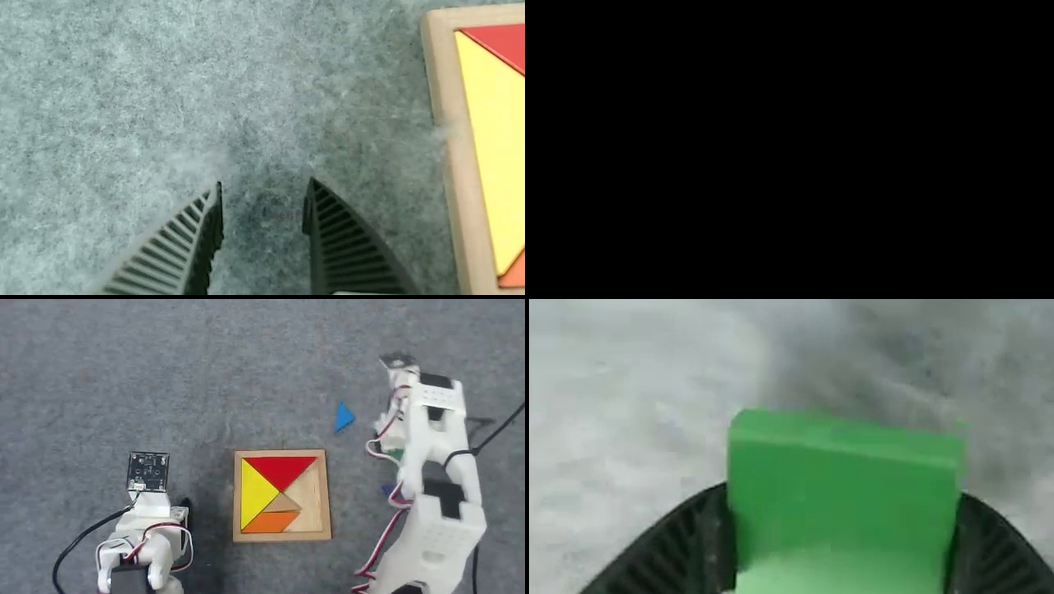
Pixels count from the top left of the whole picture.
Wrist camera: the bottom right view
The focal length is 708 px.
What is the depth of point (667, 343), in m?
0.124
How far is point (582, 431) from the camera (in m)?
0.133
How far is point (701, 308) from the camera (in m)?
0.121
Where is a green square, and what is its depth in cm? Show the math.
Position in the image: (845, 519)
Endpoints: (733, 513), (952, 545)
Size in the image = √((952 − 733)² + (545 − 513)²) = 221 px
Physical size ≈ 3.6 cm
Distance = focal length × physical size ÷ size in the image = 708 × 3.6 ÷ 221 = 11.5 cm
